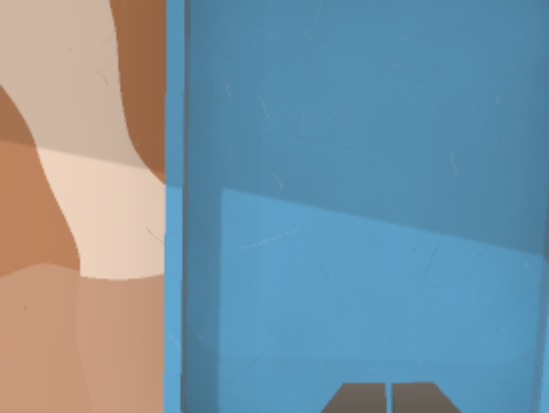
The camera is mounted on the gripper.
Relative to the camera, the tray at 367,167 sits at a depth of 25.2 centimetres.
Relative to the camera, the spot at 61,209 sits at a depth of 26.0 centimetres.
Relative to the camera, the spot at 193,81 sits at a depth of 25.1 centimetres.
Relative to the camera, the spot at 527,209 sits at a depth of 25.2 centimetres.
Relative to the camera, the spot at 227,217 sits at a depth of 25.6 centimetres.
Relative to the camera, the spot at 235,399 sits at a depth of 26.3 centimetres.
